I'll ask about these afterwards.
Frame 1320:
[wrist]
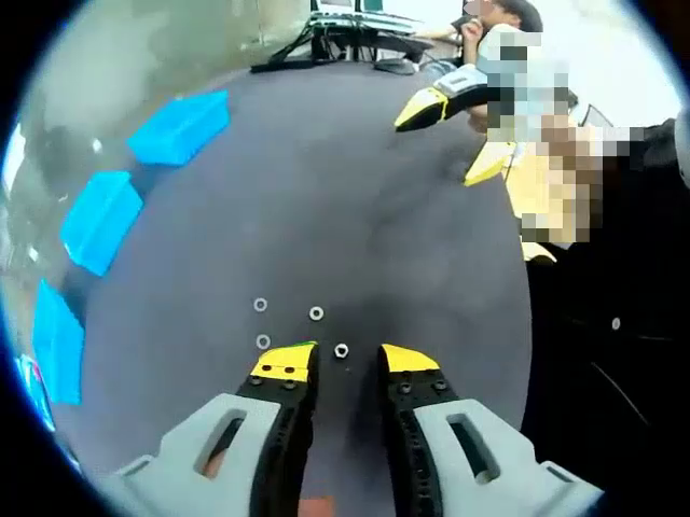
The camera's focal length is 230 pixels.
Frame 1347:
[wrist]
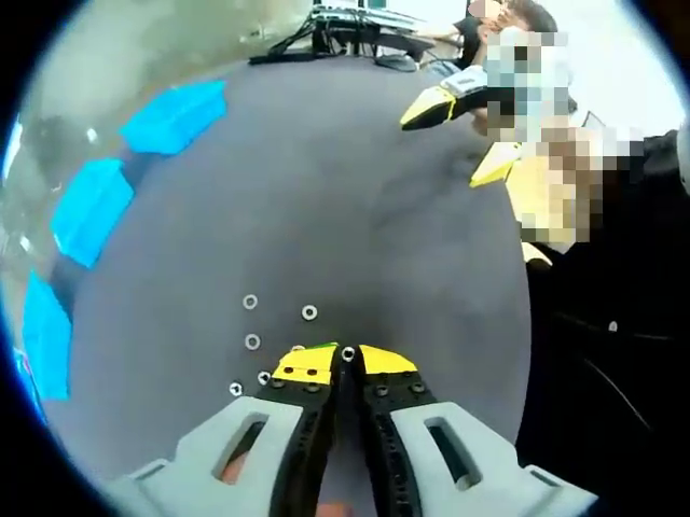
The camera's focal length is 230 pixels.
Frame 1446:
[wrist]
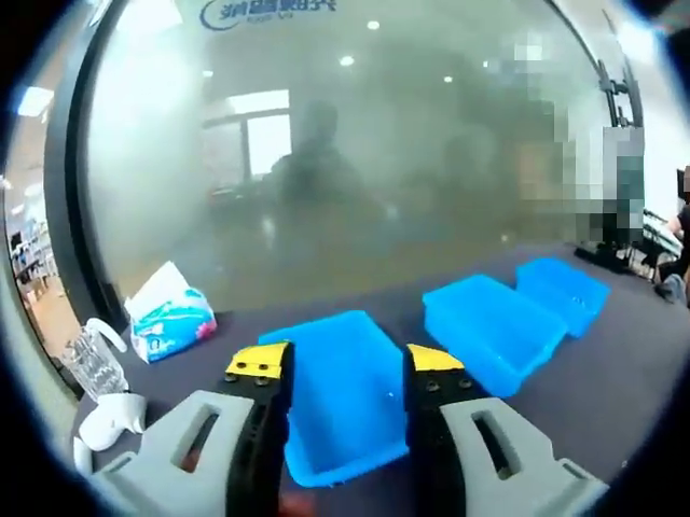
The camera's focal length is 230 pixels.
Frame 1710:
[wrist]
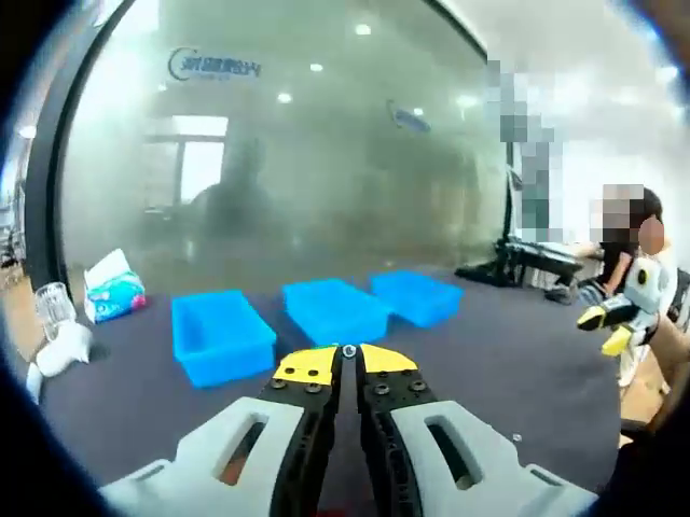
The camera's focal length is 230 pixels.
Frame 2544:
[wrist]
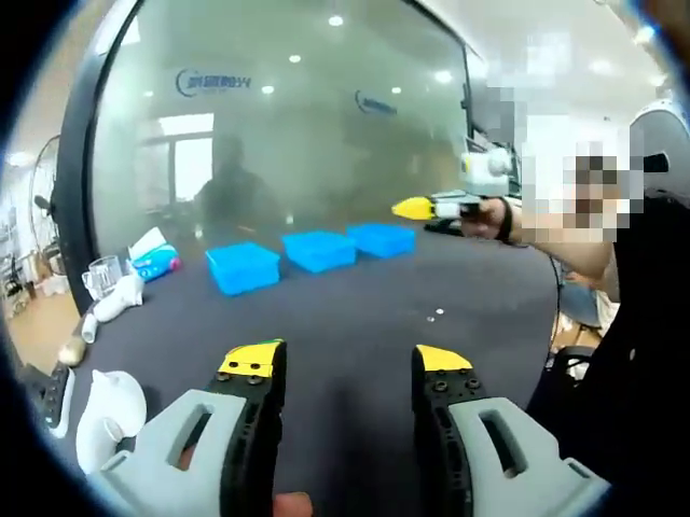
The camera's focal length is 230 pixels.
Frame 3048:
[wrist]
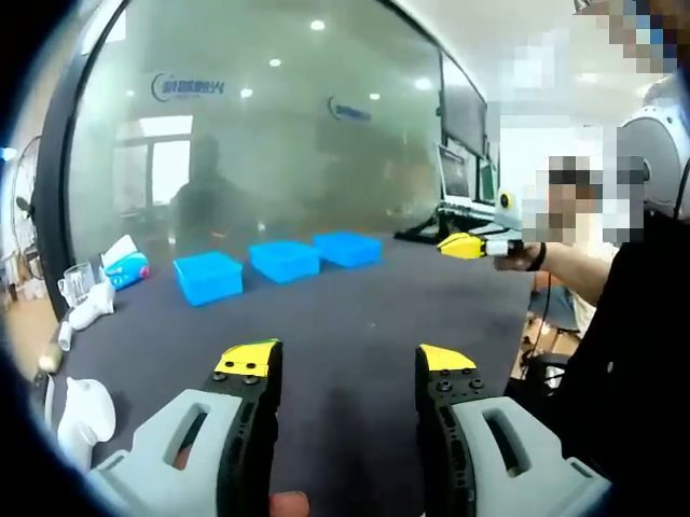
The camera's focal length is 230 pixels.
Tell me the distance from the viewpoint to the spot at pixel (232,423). 4.6 cm
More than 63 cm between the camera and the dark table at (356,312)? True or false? False
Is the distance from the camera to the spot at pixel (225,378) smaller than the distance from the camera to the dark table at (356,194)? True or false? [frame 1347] True
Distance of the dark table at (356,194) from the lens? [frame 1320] 19.7 cm
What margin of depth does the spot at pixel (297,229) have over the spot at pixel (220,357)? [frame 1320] 5.3 cm
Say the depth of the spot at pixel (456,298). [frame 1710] 40.7 cm
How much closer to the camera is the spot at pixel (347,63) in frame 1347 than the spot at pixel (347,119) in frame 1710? 14.4 cm
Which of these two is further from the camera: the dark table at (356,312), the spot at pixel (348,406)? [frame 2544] The dark table at (356,312)
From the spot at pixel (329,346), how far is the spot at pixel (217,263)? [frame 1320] 10.7 cm
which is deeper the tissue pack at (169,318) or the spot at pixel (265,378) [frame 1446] The tissue pack at (169,318)
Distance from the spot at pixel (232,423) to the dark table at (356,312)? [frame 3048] 30.5 cm
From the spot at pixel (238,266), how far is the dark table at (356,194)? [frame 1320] 11.5 cm
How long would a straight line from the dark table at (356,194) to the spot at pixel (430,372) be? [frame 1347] 14.3 cm
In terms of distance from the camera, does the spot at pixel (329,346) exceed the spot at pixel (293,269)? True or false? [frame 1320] False
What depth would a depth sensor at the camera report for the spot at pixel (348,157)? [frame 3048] 86.1 cm
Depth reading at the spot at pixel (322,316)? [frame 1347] 13.4 cm
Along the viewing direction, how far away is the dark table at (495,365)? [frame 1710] 24.9 cm
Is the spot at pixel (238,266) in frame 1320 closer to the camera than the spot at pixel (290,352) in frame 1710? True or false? True
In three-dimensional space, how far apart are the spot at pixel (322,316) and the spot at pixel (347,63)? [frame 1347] 54.8 cm
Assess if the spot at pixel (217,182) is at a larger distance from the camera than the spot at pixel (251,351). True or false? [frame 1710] True
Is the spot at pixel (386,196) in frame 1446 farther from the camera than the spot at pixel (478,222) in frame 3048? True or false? False
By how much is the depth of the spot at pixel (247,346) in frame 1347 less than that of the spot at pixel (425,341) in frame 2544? 12.4 cm
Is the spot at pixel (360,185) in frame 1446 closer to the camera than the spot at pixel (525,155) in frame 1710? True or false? True
